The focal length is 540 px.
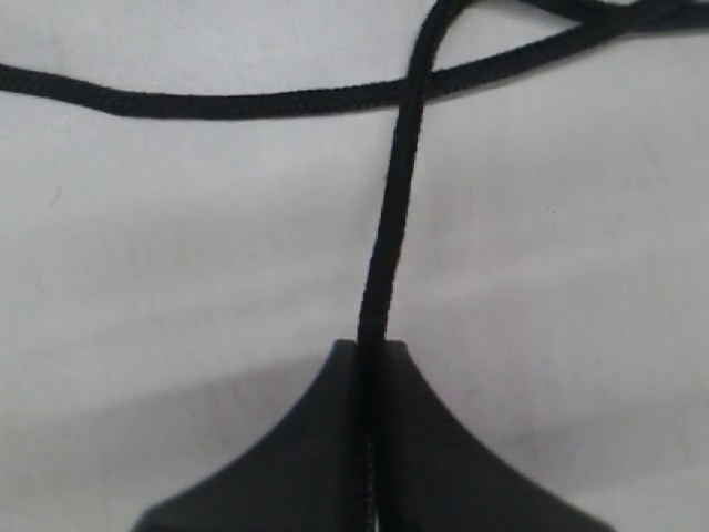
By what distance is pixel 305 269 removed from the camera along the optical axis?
157 millimetres

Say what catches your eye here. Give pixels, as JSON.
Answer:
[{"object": "strand", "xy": [393, 222]}]

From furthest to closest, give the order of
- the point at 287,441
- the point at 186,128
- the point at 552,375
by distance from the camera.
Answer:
the point at 552,375 → the point at 186,128 → the point at 287,441

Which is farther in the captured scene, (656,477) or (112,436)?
(656,477)

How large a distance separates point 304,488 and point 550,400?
131 millimetres

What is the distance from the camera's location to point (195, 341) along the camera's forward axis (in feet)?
0.52

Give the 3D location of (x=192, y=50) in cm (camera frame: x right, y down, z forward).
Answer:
(-4.3, -5.2, 14.5)

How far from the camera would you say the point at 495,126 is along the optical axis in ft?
0.51

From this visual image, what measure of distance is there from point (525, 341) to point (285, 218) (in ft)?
0.27

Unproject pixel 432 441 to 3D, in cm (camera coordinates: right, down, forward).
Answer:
(1.1, 2.8, 7.7)

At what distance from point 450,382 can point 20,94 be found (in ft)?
0.47

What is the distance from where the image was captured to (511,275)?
16.4cm

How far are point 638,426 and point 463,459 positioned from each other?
13.4 centimetres

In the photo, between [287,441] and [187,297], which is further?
[187,297]

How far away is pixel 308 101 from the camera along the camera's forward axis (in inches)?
5.87

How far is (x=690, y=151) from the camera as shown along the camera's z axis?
0.533ft

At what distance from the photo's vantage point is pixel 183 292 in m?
0.15

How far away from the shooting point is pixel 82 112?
0.15m
